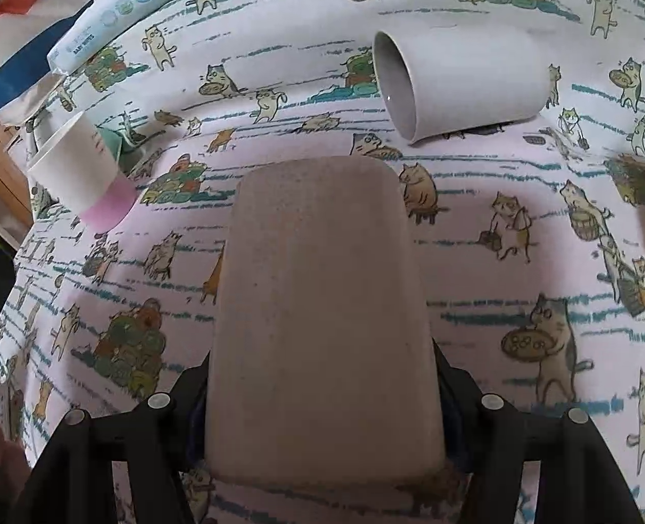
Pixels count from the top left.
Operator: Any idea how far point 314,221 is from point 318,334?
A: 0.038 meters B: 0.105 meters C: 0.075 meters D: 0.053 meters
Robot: A
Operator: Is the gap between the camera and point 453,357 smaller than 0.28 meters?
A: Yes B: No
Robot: A
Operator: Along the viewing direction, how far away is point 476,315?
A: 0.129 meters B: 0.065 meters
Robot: A
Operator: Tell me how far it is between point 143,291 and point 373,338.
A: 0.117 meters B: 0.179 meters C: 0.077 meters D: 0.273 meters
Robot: B
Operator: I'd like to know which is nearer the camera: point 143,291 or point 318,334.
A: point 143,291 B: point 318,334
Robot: B
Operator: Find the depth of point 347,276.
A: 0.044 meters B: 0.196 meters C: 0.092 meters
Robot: C
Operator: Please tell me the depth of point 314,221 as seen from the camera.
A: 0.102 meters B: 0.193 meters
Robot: A
